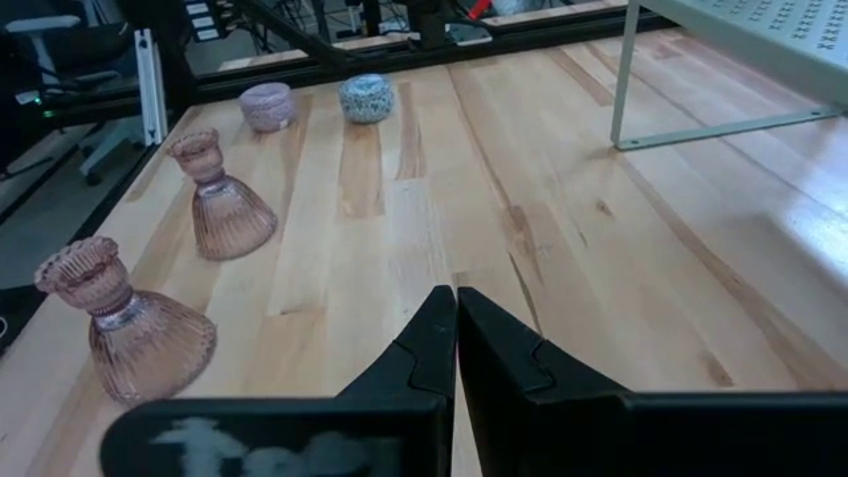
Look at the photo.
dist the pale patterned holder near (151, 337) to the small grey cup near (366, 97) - 12.8in
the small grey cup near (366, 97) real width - 2.4in
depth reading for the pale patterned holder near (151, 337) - 9.8in
